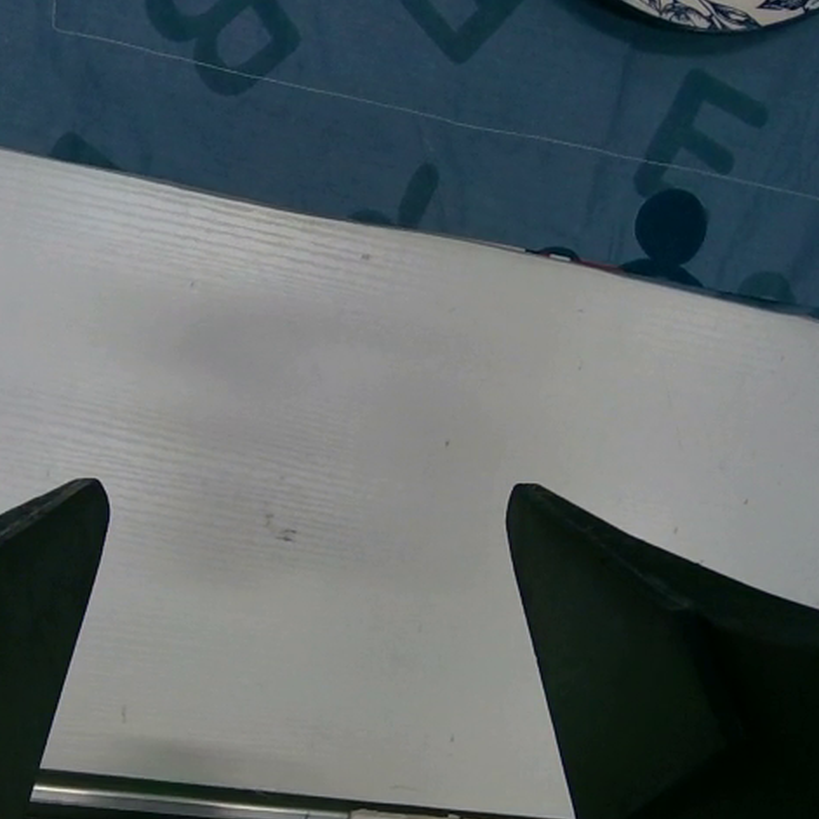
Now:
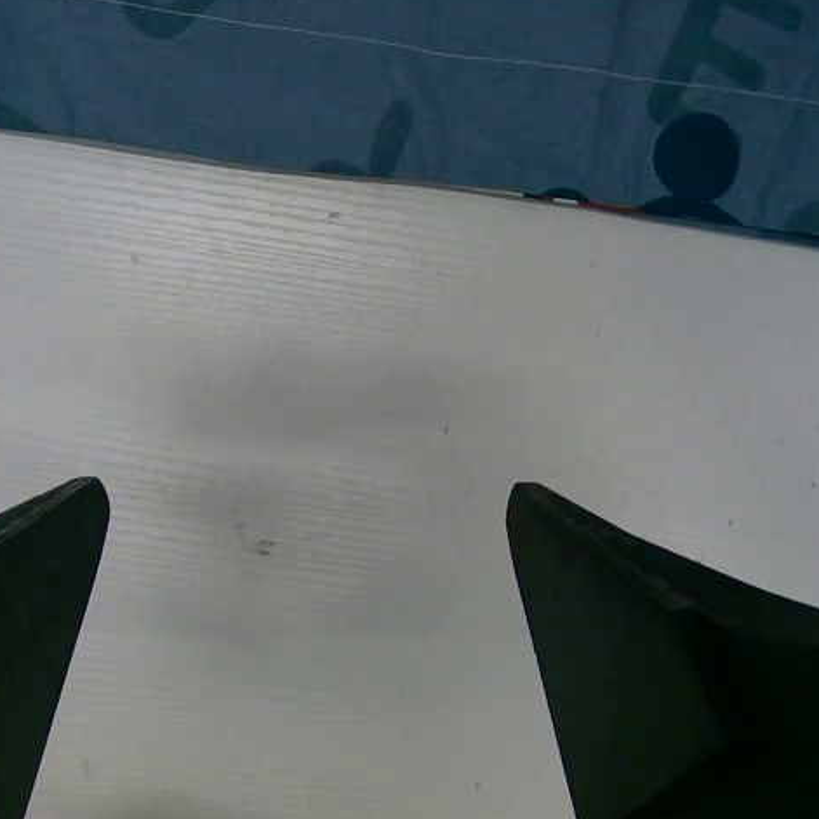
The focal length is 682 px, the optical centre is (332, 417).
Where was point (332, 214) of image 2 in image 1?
[365, 256]
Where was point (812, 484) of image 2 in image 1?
[743, 502]
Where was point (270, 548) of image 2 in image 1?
[292, 536]
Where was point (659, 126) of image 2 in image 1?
[642, 198]
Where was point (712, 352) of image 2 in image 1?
[671, 389]
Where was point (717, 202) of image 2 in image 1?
[684, 266]
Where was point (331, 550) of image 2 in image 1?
[342, 539]
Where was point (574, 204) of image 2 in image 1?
[567, 260]
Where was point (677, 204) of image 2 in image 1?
[652, 265]
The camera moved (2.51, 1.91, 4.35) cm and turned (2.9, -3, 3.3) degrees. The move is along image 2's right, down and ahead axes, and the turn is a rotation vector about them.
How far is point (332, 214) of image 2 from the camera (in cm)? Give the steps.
Match in image 1: (365, 256)
Lens distortion: small
Corrected for the turn = (365, 256) rotated by (-2.9, 3, -3.3) degrees = (392, 289)
Parallax in y = 289 − 214 = 75 px
Pixels from centre = 289 − 417 = -128 px
Depth = (focal length × move down − pixels from centre × move ahead) / parallax = (682 × 1.91 − (-128) × 4.35) / 75 = (1302.62 − (-556.8)) / 75 = 1859.42 / 75 = 24.8 cm
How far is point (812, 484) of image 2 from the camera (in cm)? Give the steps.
Match in image 1: (743, 502)
Lens distortion: too large to triangulate
Depth ≈ 28.3 cm
